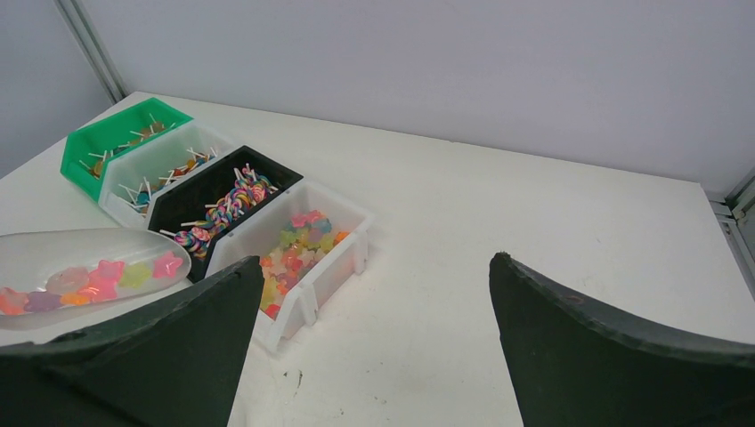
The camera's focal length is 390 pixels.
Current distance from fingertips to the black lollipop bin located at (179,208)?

17in

